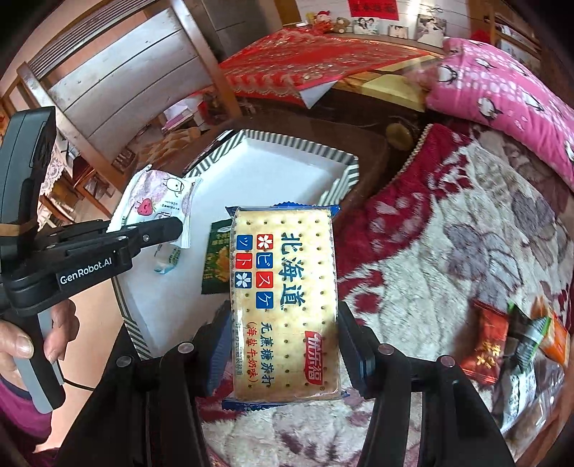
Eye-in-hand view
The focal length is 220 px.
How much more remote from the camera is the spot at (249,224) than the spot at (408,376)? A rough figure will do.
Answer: about 0.07 metres
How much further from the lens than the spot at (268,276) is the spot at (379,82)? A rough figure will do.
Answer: about 0.28 metres
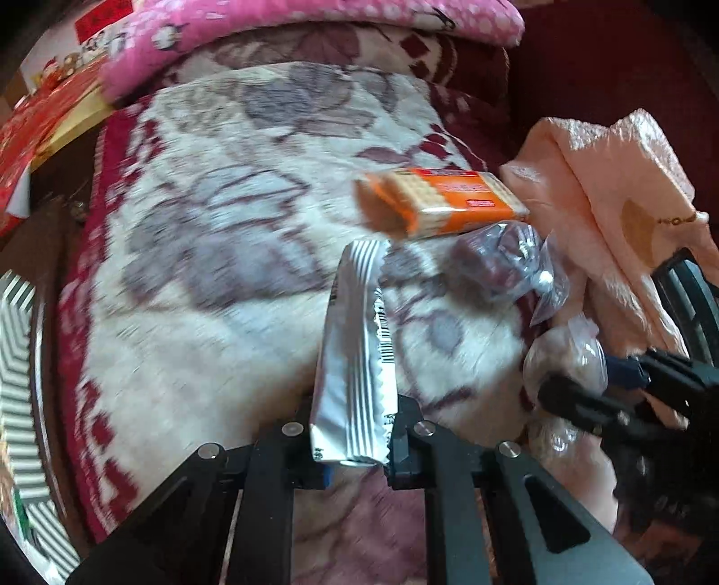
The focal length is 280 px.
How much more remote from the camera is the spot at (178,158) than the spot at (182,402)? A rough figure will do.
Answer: about 0.05 metres
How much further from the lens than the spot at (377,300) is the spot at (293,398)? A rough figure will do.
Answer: about 0.04 metres
